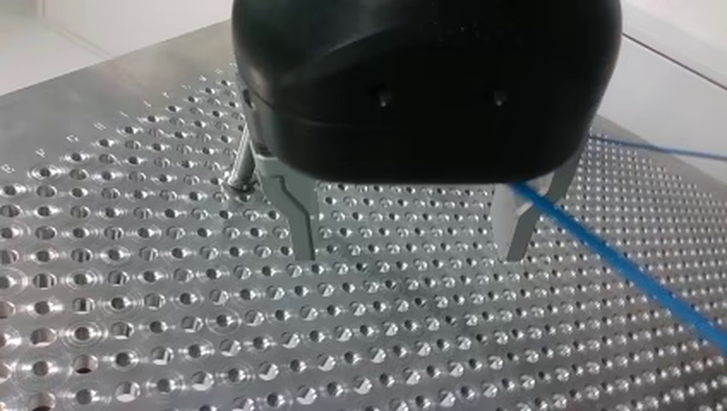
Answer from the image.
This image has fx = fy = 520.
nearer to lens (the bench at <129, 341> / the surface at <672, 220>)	The bench at <129, 341>
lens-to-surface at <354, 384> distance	24.4cm
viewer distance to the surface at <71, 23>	149.1cm
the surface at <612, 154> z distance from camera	59.2cm
